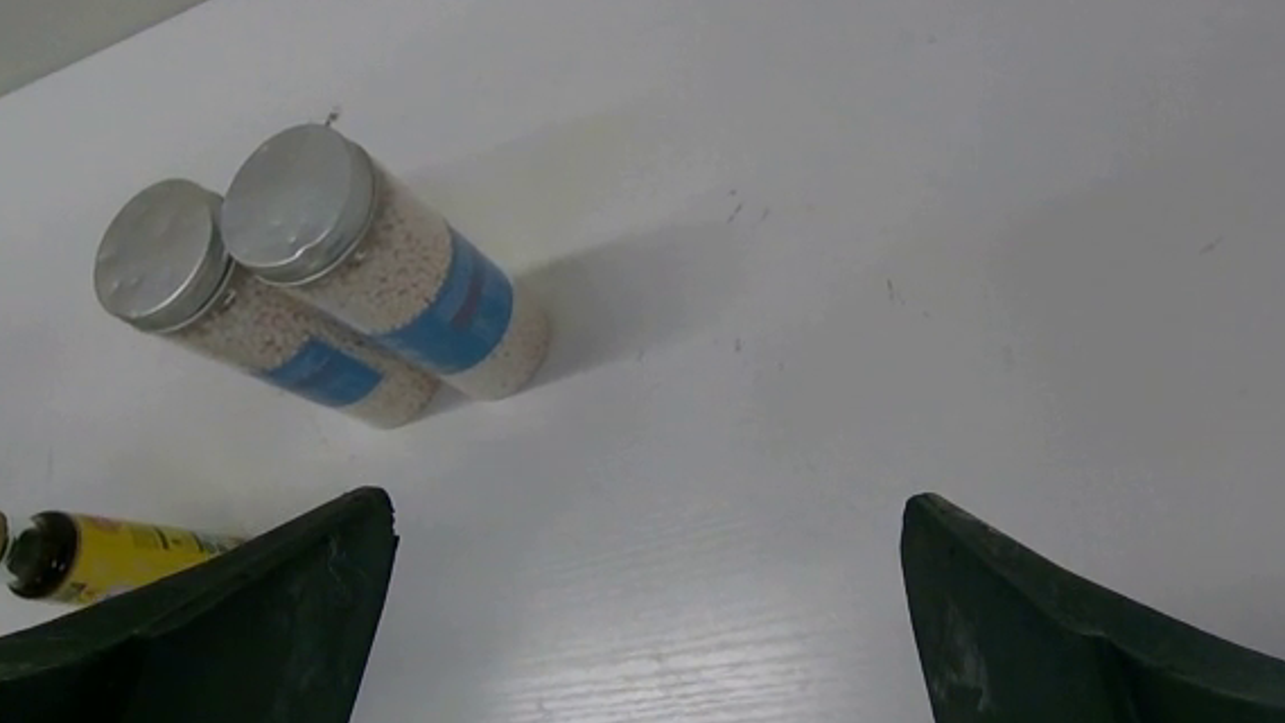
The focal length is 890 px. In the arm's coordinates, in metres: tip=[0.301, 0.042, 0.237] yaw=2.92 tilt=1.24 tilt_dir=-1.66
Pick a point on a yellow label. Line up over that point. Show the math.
Yellow label: at (123, 556)
Going straight down, the gripper lands at: (867, 631)
Error right in the image ≈ -0.298 m
Error up in the image ≈ 0.029 m
Image right, in the arm's axes = (cos(yaw), sin(yaw)) = (cos(2.92), sin(2.92)) = (-0.976, 0.220)
Image up, in the arm's axes = (-sin(yaw), cos(yaw)) = (-0.220, -0.976)
Move = error right × image right + error up × image up = -0.298 × (-0.976, 0.220) + 0.029 × (-0.220, -0.976) = (0.284, -0.094) m
Target = tip + move = (0.301, 0.042) + (0.284, -0.094) = (0.585, -0.052) m
Distance to move = √(0.284² + (-0.094)²) = 0.299 m
Lined up to begin with (within 0.02 m)? 0.299 ≥ 0.02, so no
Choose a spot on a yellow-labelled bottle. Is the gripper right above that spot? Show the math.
Yellow-labelled bottle: at (57, 556)
Going straight down, the gripper lands at: (867, 631)
Error right in the image ≈ -0.303 m
Error up in the image ≈ 0.025 m
Image right, in the arm's axes = (cos(yaw), sin(yaw)) = (cos(2.92), sin(2.92)) = (-0.976, 0.220)
Image up, in the arm's axes = (-sin(yaw), cos(yaw)) = (-0.220, -0.976)
Move = error right × image right + error up × image up = -0.303 × (-0.976, 0.220) + 0.025 × (-0.220, -0.976) = (0.290, -0.091) m
Target = tip + move = (0.301, 0.042) + (0.290, -0.091) = (0.591, -0.049) m
Distance to move = √(0.290² + (-0.091)²) = 0.304 m
Lined up (within 0.02 m)? 0.304 ≥ 0.02, so no
